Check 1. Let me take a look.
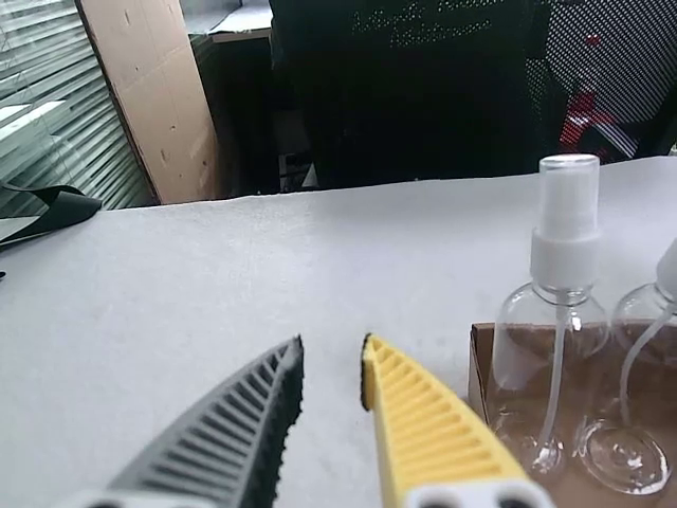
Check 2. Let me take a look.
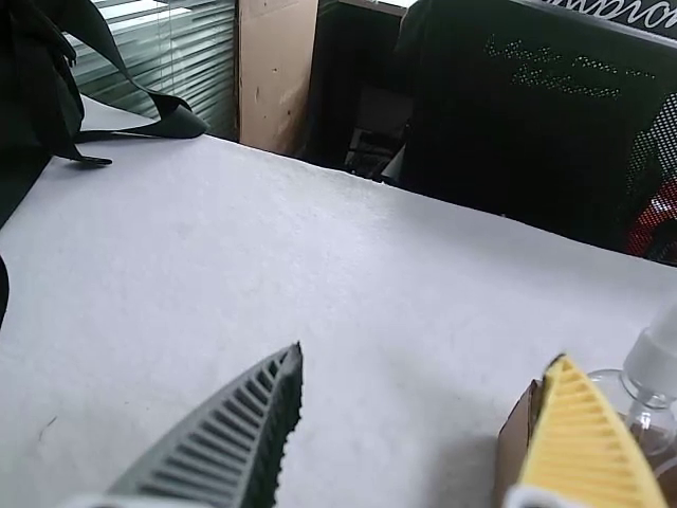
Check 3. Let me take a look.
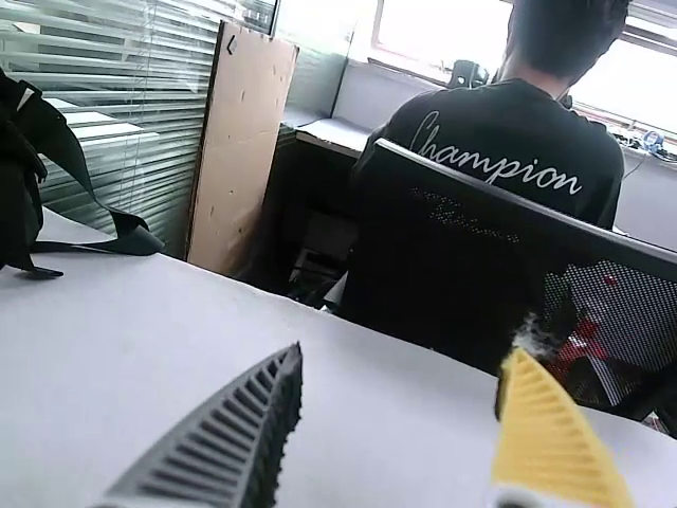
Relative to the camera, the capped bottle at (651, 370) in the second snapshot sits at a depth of 0.18 m.
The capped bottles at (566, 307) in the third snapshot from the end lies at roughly 0.17 m from the camera.
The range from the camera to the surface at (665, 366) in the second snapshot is 0.17 m.
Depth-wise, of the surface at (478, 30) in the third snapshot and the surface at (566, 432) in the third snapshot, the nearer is the surface at (566, 432) in the third snapshot.
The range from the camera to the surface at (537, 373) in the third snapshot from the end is 0.18 m.
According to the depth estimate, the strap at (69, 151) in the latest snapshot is 0.48 m from the camera.
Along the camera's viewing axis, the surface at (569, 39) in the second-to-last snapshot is 0.43 m out.
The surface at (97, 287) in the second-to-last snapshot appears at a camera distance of 0.32 m.
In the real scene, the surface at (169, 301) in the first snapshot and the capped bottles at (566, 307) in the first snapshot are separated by 0.28 m, point to point.
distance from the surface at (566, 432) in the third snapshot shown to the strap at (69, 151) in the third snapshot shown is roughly 0.52 m
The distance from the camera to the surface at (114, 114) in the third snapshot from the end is 0.93 m.
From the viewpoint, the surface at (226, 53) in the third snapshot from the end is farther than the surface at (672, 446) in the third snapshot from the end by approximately 1.36 m.
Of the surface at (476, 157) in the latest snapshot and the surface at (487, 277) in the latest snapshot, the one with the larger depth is the surface at (476, 157) in the latest snapshot.
